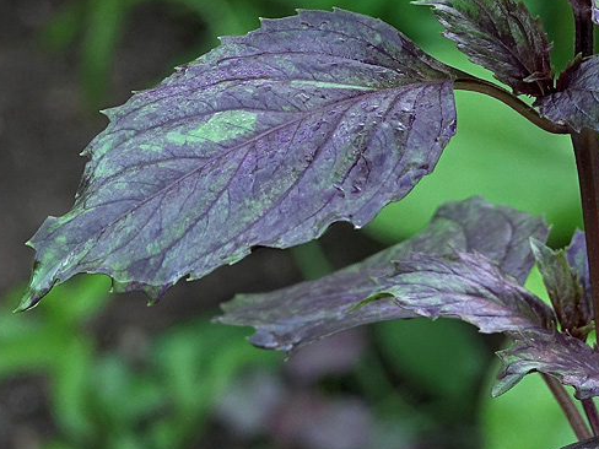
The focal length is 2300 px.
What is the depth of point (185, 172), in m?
0.346
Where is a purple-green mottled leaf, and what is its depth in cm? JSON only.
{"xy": [253, 152], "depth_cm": 34.9}
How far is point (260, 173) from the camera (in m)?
0.347
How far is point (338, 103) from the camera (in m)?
0.356
